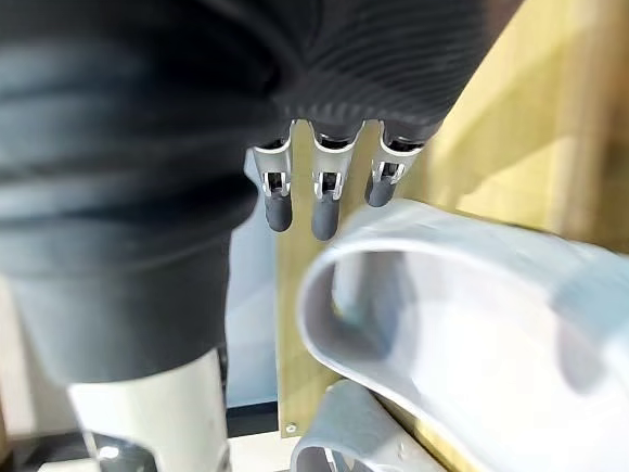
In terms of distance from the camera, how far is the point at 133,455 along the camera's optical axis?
59mm

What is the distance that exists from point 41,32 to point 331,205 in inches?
5.16

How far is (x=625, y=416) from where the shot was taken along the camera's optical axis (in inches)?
5.14

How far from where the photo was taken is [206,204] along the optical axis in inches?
2.10

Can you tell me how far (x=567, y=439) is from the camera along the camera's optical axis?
145mm

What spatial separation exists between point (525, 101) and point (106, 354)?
21.1 centimetres

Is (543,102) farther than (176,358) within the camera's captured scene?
Yes

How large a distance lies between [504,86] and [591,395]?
0.156 m

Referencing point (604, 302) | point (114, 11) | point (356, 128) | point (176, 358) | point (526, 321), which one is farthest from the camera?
point (526, 321)

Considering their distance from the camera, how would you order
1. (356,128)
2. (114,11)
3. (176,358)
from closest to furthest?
(114,11) < (176,358) < (356,128)

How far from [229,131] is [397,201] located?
0.183 m

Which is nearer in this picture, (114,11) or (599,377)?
(114,11)

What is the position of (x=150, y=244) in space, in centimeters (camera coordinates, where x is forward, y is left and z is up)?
(4.8, 2.5, -0.1)

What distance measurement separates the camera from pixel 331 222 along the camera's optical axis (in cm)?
16.6

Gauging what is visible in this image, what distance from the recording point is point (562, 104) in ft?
0.547

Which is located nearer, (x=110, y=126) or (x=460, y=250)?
(x=110, y=126)

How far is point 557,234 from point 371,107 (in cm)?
14.7

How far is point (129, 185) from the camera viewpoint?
0.146ft

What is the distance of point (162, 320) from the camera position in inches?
2.14

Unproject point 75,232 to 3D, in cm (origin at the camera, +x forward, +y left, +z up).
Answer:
(4.5, 3.4, 0.0)

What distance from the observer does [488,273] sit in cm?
16.8

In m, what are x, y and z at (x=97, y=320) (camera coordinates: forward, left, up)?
(0.050, 0.035, -0.014)

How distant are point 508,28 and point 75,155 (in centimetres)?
21.9
